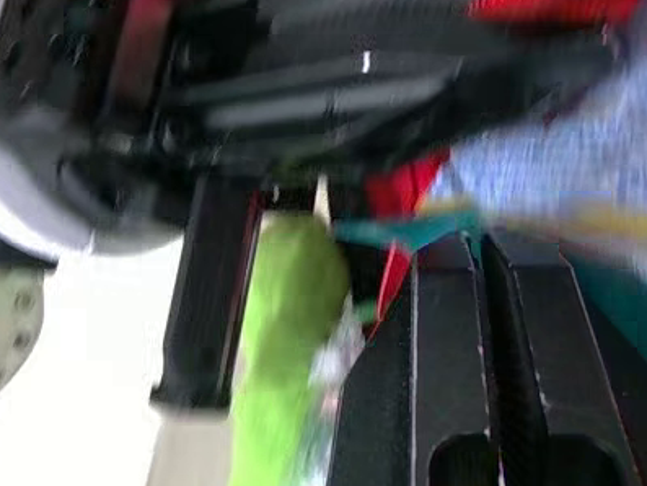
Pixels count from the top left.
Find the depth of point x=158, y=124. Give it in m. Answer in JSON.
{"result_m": 0.111}
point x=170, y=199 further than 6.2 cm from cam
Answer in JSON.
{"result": true}
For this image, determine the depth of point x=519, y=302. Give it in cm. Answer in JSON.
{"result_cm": 6.9}
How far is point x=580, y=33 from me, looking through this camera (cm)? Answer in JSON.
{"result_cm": 8.2}
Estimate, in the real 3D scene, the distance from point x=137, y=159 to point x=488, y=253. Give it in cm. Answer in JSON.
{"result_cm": 6.4}
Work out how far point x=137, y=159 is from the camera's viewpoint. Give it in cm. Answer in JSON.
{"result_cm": 11.5}
